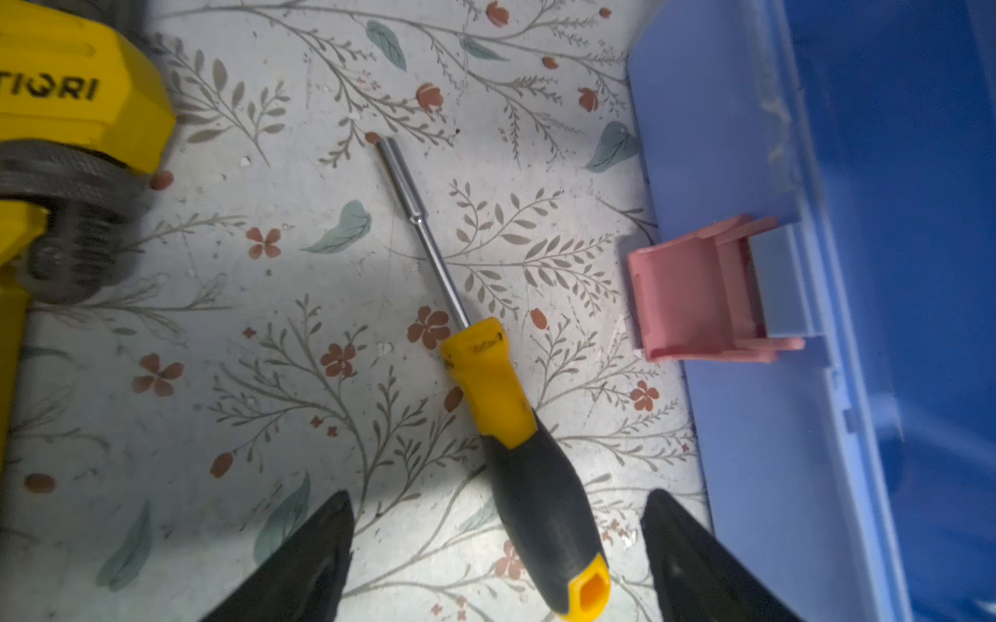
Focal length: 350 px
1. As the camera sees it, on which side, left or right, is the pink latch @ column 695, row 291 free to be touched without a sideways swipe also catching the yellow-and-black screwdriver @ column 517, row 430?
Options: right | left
right
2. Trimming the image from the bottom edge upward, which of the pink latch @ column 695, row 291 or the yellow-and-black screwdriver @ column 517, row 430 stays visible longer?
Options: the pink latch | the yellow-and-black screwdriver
the pink latch
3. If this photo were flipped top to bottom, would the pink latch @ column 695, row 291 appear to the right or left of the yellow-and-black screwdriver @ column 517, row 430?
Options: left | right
right
